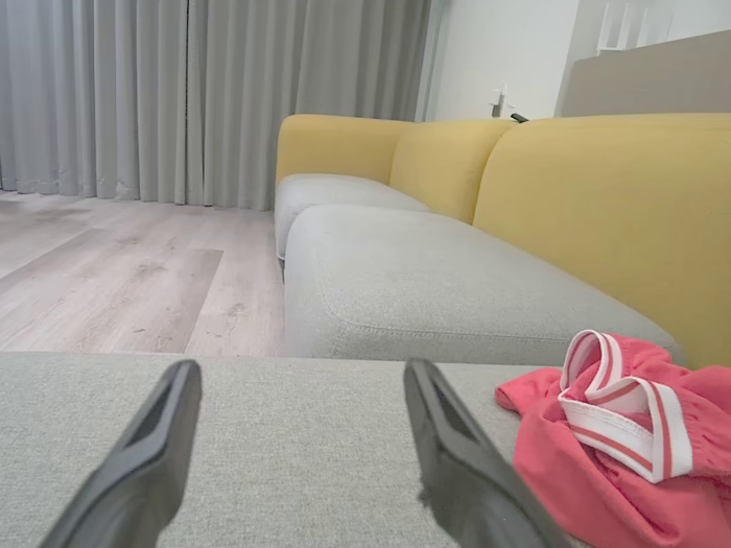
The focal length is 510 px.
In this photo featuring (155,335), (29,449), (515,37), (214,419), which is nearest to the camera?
(29,449)

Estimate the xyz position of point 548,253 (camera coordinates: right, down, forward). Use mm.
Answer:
(436, -46, 1303)

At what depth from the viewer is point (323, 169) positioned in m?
3.04

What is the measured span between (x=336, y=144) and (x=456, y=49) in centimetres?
83.4

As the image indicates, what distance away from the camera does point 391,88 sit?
146.98 inches

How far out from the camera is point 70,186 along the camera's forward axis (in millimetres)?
3451

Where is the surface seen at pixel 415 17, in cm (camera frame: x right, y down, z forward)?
(31.4, -170.3, 365.8)

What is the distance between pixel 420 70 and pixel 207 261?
2305mm

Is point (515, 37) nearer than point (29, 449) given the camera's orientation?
No

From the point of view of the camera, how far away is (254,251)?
246.3 cm

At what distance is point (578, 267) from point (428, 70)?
269.3 cm

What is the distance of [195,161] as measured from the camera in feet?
11.74

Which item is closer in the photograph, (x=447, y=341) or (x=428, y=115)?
(x=447, y=341)

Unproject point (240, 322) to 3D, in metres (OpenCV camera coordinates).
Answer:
(-0.386, 0.148, 1.543)

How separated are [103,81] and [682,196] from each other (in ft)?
11.54

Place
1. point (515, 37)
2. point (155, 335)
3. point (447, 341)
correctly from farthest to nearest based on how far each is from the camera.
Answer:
1. point (515, 37)
2. point (155, 335)
3. point (447, 341)

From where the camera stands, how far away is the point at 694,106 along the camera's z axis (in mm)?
1362

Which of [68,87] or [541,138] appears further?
[68,87]

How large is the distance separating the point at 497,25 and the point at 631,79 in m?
1.08

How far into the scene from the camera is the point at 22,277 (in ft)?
5.52

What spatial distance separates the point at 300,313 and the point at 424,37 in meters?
3.28

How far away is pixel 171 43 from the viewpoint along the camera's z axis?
133.32 inches

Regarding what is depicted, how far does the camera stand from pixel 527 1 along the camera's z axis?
7.418 feet
